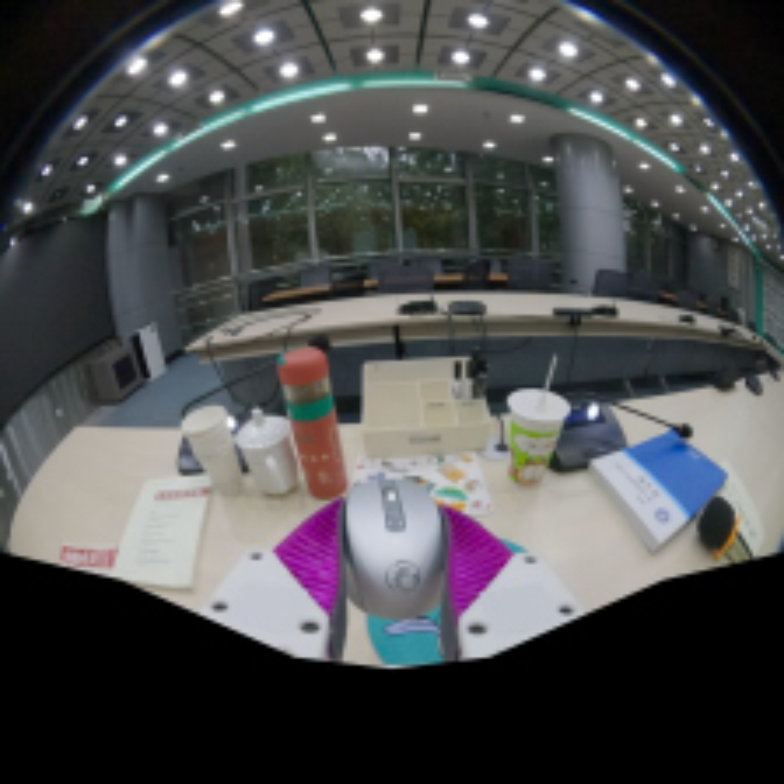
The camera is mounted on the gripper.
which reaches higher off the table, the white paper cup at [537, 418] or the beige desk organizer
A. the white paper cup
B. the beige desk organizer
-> A. the white paper cup
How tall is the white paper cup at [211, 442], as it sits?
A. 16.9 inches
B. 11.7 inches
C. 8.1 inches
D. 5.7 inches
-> D. 5.7 inches
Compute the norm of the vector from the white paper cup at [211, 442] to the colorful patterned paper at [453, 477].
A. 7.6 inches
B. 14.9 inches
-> B. 14.9 inches
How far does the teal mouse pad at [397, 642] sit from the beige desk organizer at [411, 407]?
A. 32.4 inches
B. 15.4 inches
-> B. 15.4 inches
